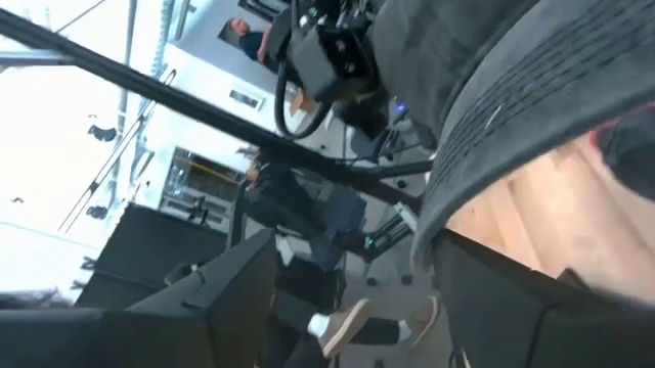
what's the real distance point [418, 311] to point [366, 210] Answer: 673 millimetres
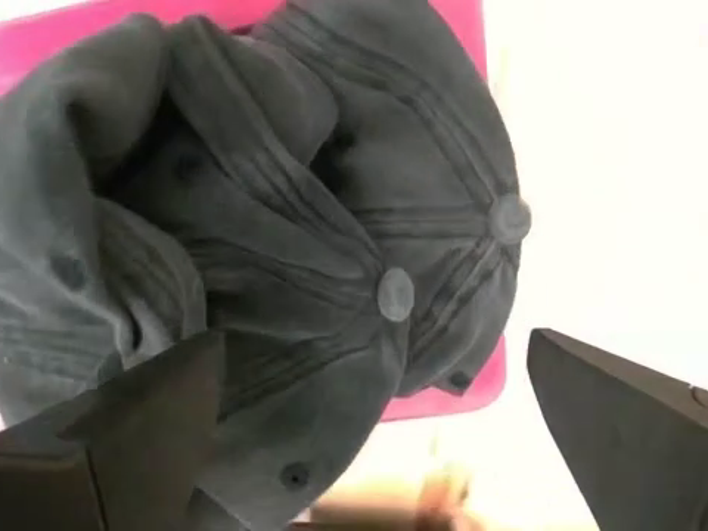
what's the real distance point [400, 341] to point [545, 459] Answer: 203 millimetres
